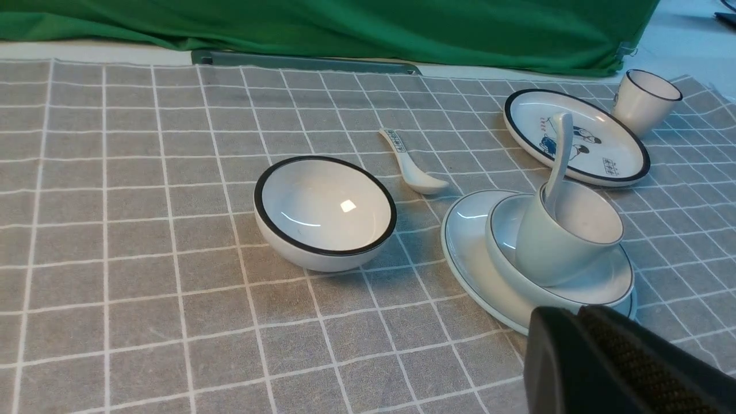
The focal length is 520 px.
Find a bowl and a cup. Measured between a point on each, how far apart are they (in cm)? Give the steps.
Bowl: pixel (325, 207), depth ≈ 44.5 cm
Cup: pixel (563, 242), depth ≈ 40.7 cm
Difference across the image ≈ 19.1 cm
Depth difference = 44.5 - 40.7 = 3.8 cm
Distance = sqrt(difference across the image^2 + depth difference^2) = sqrt(19.1^2 + 3.8^2) = 19.5 cm
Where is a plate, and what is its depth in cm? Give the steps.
Location: (609, 157)
Edges: (505, 103), (647, 172)
Size in pixels = sqrt((647 - 505)^2 + (172 - 103)^2) = 158 px
True size ≈ 19.1 cm
Depth = focal length * true size / size in pixels = 520 * 19.1 / 158 = 62.9 cm
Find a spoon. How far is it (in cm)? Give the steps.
Location: (563, 118)
Edges: (552, 217), (564, 112)
Size in pixels = sqrt((564 - 552)^2 + (217 - 112)^2) = 106 px
True size ≈ 8.4 cm
Depth = focal length * true size / size in pixels = 520 * 8.4 / 106 = 41.2 cm
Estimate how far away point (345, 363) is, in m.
0.37
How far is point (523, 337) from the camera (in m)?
0.43
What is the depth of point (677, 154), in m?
0.74
